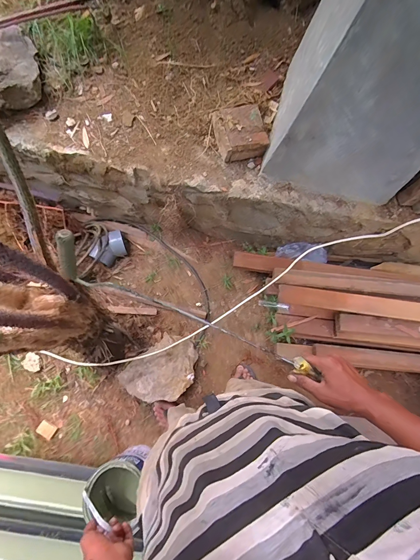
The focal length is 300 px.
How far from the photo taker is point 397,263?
4.485 feet

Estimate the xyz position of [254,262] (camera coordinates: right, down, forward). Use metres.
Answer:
(0.189, -0.076, 1.287)

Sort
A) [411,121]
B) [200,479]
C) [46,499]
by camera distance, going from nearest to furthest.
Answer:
[200,479] < [411,121] < [46,499]

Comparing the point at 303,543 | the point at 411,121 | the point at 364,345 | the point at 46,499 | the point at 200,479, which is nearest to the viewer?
the point at 303,543

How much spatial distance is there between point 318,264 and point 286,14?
974mm

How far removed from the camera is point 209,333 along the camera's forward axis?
136.5 centimetres

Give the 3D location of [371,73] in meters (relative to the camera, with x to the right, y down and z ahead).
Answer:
(0.368, -0.470, 0.689)

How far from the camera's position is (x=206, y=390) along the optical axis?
52.78 inches

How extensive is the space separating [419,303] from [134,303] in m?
1.180

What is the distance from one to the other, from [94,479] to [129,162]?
976 mm

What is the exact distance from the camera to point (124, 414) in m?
1.304

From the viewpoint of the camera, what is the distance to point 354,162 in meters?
0.948

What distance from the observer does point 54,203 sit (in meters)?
1.383

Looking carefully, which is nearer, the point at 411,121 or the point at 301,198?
the point at 411,121

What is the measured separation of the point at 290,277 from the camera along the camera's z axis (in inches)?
49.03

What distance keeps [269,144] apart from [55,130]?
2.500 feet

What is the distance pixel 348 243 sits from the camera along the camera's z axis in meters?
1.276

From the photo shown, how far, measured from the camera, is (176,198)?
112.5cm

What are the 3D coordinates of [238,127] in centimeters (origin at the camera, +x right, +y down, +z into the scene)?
(9.8, -52.4, 104.3)

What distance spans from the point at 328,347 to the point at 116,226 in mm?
1106

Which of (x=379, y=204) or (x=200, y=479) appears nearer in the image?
(x=200, y=479)

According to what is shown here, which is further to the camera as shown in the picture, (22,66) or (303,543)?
(22,66)

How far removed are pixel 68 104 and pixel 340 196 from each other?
3.444 feet
